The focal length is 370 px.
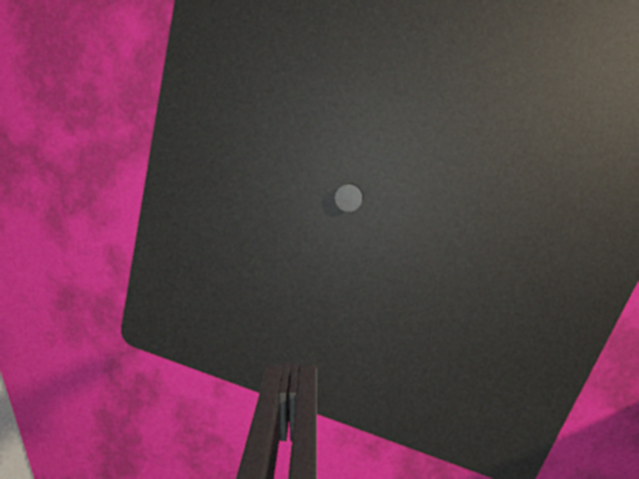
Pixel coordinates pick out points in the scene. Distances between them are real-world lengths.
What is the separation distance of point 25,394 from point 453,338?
0.488 meters

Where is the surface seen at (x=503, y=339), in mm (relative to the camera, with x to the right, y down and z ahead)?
(164, 89, 331)

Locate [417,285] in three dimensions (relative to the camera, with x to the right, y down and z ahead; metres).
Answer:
(0.088, 0.041, 0.334)

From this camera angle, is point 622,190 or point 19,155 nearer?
point 622,190

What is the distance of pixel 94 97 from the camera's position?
35.1 centimetres

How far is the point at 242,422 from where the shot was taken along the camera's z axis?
39.6 cm

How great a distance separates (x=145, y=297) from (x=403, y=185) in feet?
0.920

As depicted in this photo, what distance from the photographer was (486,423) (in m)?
0.349

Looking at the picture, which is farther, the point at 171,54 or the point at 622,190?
the point at 171,54

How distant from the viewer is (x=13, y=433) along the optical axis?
0.518 metres

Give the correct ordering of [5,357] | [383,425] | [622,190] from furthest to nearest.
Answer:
1. [5,357]
2. [383,425]
3. [622,190]

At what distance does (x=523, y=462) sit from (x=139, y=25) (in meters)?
0.533

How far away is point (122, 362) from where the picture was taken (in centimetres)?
40.6

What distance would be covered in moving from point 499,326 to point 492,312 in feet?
0.047

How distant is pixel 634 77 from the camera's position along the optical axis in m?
0.277

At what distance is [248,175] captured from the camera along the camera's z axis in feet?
1.115

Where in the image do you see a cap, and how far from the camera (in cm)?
(348, 197), 31.5 cm

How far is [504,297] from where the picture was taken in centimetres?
32.4
